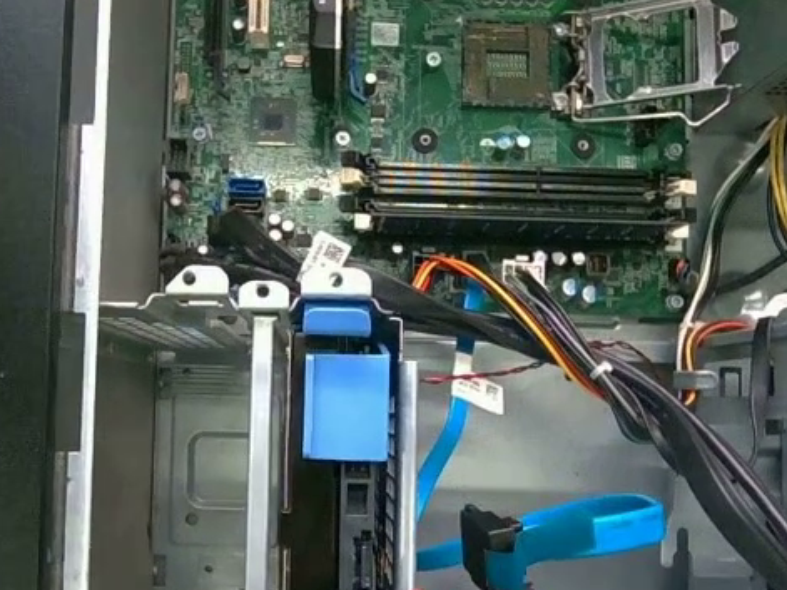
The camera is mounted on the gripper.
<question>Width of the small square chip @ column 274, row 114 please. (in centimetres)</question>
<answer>2.1 cm</answer>
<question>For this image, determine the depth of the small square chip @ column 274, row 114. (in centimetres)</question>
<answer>30.8 cm</answer>
